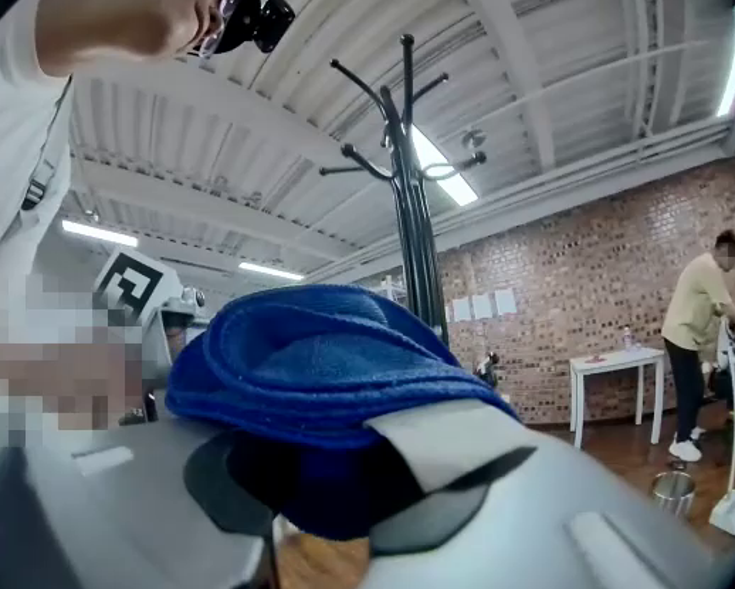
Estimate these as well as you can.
Q1. I'd like the distance from the camera to the spot at column 249, row 118. No need to be exact.
A1. 1.1 metres

Q2. So how far is the spot at column 460, row 295 from the spot at column 345, row 182? No need to be exact.
A2. 1.8 metres

Q3. What's the z-distance of the spot at column 345, row 182 from the camera? No need to be exact.
A3. 2.2 metres

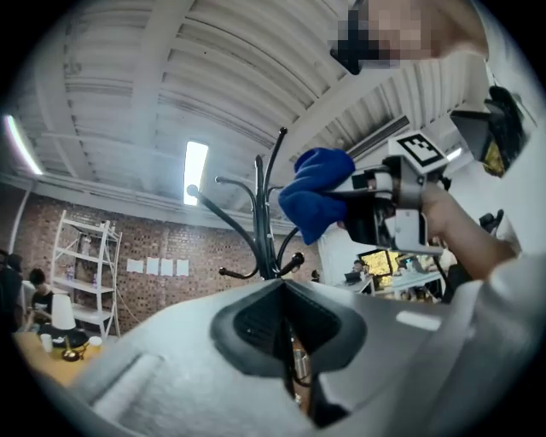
Q4. I'd like the distance from the camera to the spot at column 241, row 121. No need to be exact.
A4. 1.2 metres

Q5. So how far is the spot at column 241, row 121 from the spot at column 281, row 160? No need to be exact.
A5. 0.6 metres

Q6. What's the z-distance of the spot at column 349, row 277 from the camera? No need to be exact.
A6. 2.2 metres

